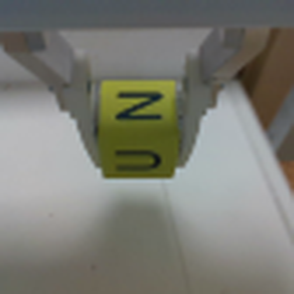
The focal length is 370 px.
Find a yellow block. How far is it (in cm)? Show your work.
Location: (138, 131)
Edge pixels: (99, 129), (176, 129)
Span in the image = 176 - 99 = 77 px
Physical span ≈ 3.7 cm
Depth = focal length * physical span / span in the image = 370 * 3.7 / 77 = 17.8 cm
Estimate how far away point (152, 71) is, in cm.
29.5
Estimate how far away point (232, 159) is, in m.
0.26
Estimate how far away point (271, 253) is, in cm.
22.0
